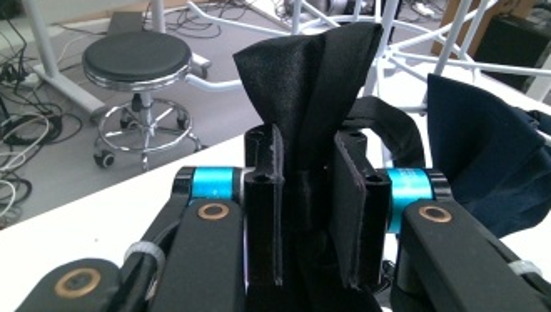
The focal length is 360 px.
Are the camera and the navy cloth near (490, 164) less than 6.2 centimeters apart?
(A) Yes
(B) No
(B) No
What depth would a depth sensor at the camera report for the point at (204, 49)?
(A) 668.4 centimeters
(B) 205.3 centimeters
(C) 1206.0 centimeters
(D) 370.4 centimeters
(B) 205.3 centimeters
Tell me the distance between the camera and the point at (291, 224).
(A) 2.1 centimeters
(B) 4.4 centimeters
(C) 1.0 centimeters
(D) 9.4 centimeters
(D) 9.4 centimeters
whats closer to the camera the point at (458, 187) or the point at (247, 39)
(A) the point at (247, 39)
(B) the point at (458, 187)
(B) the point at (458, 187)
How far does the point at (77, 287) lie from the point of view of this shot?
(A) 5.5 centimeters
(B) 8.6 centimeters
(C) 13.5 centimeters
(A) 5.5 centimeters
